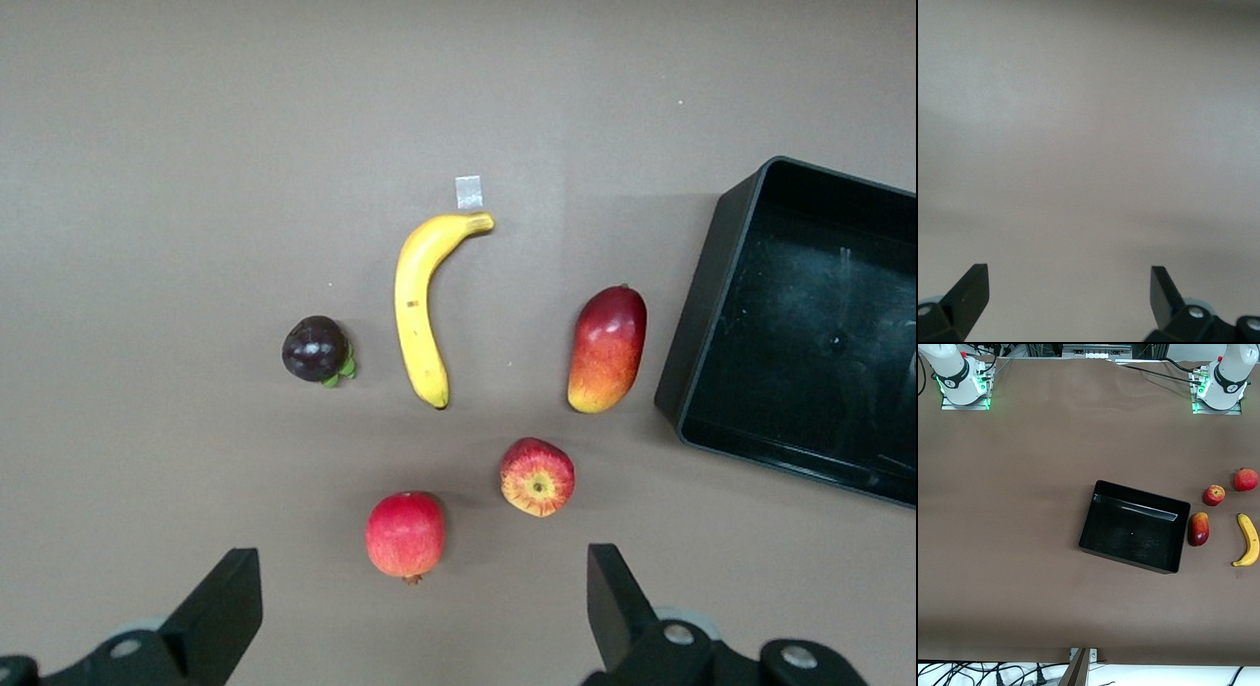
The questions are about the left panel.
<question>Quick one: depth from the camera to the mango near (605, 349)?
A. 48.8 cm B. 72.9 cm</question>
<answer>A</answer>
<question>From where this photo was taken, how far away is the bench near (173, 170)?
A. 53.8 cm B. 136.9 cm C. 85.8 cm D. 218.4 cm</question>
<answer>A</answer>
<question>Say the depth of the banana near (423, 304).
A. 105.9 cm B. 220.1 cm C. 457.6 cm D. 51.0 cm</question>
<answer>D</answer>
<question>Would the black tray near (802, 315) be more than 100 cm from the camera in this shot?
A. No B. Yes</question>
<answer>A</answer>
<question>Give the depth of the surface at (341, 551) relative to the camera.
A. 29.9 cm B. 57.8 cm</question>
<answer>B</answer>
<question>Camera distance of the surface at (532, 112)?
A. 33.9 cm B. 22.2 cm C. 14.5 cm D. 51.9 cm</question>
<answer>D</answer>
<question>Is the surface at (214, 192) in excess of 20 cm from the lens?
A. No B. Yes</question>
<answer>B</answer>
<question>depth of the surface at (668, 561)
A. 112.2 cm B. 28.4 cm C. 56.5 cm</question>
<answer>C</answer>
